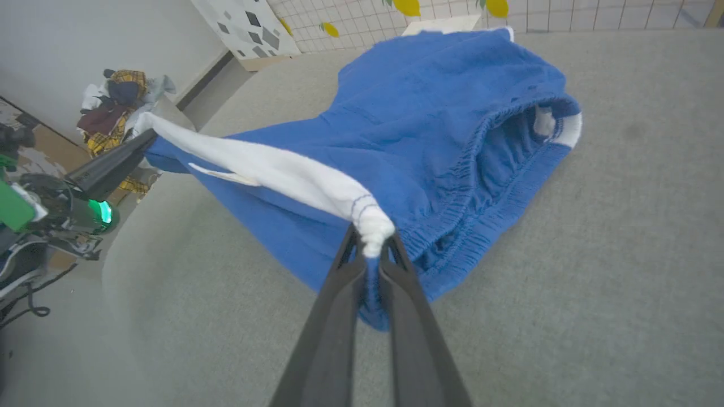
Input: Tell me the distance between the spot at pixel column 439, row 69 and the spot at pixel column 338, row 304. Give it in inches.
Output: 9.7 inches
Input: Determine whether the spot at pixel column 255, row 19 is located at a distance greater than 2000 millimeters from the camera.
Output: nope
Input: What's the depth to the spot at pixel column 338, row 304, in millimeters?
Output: 68 millimeters
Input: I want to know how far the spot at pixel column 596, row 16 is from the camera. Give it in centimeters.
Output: 59.4 centimeters
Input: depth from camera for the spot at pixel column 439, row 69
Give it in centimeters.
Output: 25.3 centimeters
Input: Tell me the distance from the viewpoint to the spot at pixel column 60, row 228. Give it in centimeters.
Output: 21.5 centimeters
